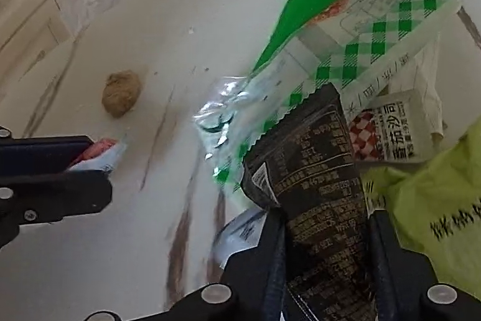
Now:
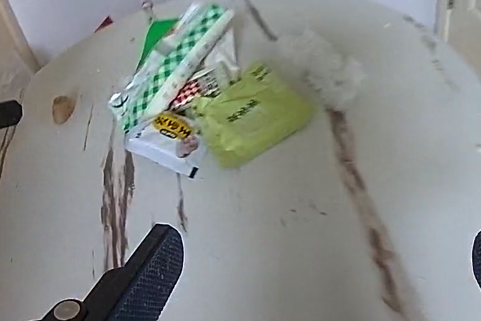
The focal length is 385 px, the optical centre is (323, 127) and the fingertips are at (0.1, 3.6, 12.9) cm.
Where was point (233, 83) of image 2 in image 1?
[440, 143]
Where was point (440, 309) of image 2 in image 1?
out of view
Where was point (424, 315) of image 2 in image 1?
out of view
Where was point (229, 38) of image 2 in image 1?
[434, 49]
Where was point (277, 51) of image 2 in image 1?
out of view
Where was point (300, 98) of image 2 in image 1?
out of view
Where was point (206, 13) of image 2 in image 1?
out of view
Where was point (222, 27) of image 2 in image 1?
[431, 29]
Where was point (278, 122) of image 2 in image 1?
out of view
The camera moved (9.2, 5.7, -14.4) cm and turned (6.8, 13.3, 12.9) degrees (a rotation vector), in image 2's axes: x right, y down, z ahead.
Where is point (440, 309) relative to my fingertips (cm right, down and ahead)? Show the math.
Same point in image 1: out of view, so can't triangulate
Estimated depth ~ 17.9 cm
Right of the camera ~ 6.1 cm
Down from the camera ~ 9.5 cm
Offset = (right, down, depth) - fingertips = (6.1, 9.5, 17.9) - (0.1, 3.6, 12.9) = (6.0, 5.9, 5.0) cm
Between the fingers? no
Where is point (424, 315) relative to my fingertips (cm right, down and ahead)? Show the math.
Same point in image 1: out of view, so can't triangulate
Estimated depth ~ 17.9 cm
Right of the camera ~ 5.3 cm
Down from the camera ~ 9.8 cm
Offset = (right, down, depth) - fingertips = (5.3, 9.8, 17.9) - (0.1, 3.6, 12.9) = (5.2, 6.2, 5.0) cm
Between the fingers? no
